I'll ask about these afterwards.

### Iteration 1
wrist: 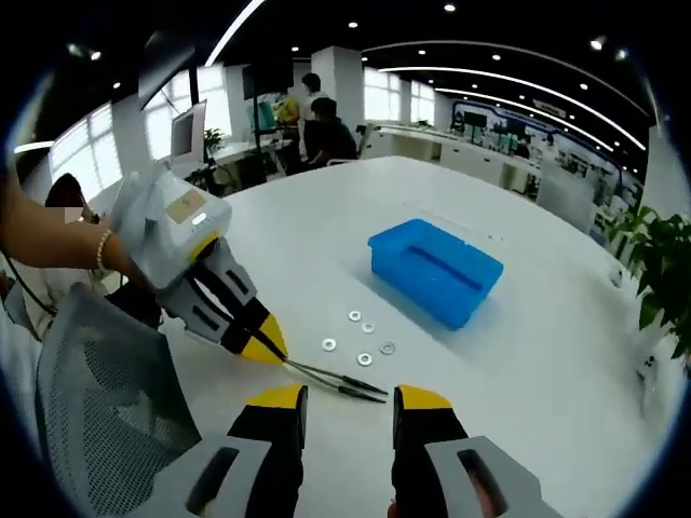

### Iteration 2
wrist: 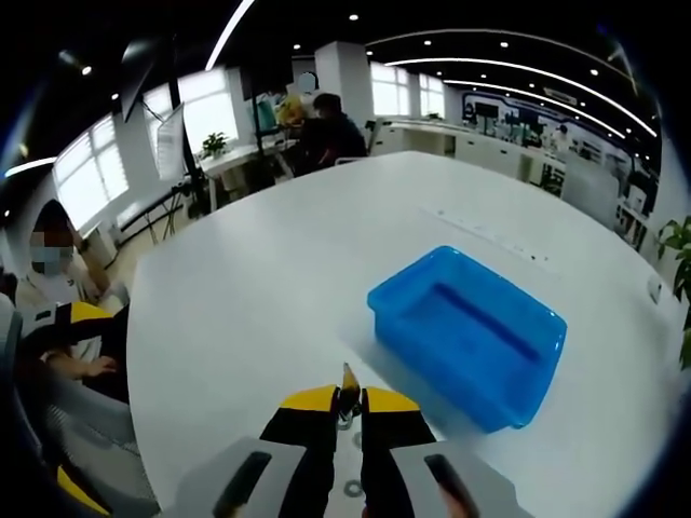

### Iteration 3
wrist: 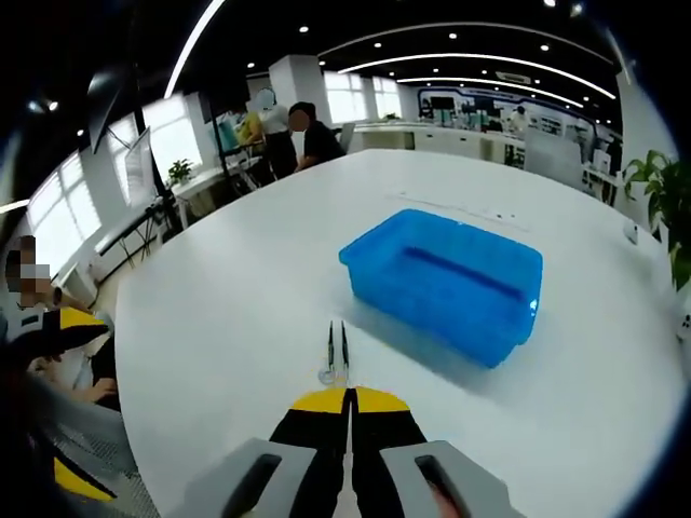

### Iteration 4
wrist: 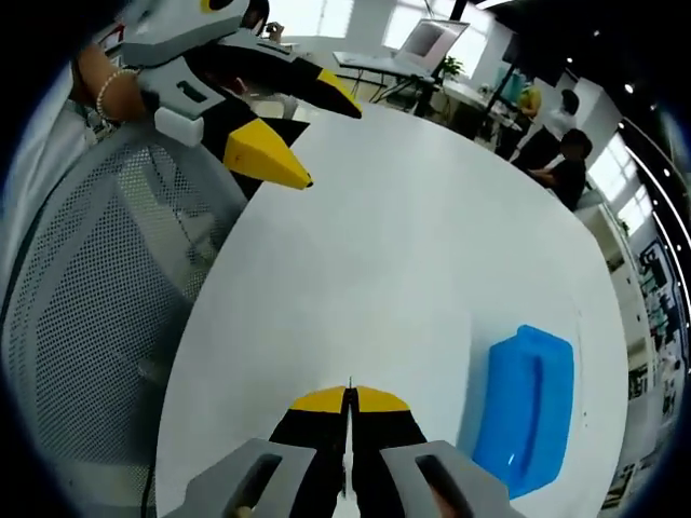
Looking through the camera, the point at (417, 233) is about 26.0 centimetres away.
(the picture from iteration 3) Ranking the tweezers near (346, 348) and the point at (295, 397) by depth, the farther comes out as the tweezers near (346, 348).
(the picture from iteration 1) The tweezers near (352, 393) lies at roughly 19.7 centimetres from the camera.
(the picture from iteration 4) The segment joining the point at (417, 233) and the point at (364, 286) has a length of 10.2 centimetres.
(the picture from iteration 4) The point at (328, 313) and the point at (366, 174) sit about 20.9 centimetres from each other.
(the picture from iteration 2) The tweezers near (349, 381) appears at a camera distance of 10.1 centimetres.
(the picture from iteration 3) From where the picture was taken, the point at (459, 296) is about 20.7 centimetres away.
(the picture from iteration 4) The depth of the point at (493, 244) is 28.6 centimetres.
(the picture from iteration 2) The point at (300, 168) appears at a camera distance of 217.2 centimetres.
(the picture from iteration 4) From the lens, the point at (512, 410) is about 13.6 centimetres away.
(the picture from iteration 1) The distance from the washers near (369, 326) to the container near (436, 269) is 15.3 centimetres.
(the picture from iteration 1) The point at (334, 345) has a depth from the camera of 24.1 centimetres.
